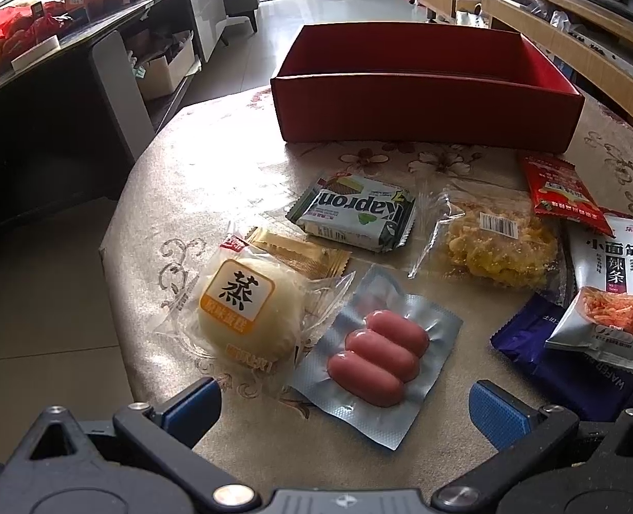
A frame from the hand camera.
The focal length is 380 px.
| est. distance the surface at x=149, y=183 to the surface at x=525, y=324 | 338 millimeters |
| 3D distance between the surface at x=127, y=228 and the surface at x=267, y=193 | 129 millimeters |
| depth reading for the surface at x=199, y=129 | 390 millimeters |
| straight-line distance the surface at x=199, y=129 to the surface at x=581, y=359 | 404 millimeters |
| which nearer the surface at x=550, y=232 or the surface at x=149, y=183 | the surface at x=550, y=232 |
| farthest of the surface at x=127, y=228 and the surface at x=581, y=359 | the surface at x=127, y=228 |
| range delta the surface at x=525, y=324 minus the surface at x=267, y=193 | -102 millimeters |
